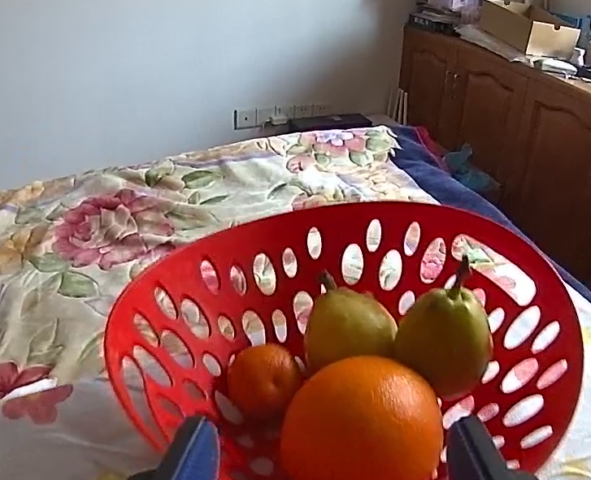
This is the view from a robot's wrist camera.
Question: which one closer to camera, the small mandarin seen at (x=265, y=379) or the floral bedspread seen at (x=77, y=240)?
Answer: the small mandarin

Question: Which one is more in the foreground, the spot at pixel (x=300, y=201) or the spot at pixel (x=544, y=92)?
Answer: the spot at pixel (x=300, y=201)

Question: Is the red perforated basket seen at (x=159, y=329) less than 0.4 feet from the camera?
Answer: no

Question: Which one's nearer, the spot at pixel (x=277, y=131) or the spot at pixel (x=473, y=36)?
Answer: the spot at pixel (x=473, y=36)

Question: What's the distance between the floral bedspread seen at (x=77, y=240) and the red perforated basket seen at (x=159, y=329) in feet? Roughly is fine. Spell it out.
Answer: three feet

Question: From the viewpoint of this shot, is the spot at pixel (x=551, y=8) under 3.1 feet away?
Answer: no

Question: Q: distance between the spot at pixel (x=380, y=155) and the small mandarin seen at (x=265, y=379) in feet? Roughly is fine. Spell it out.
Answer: four feet

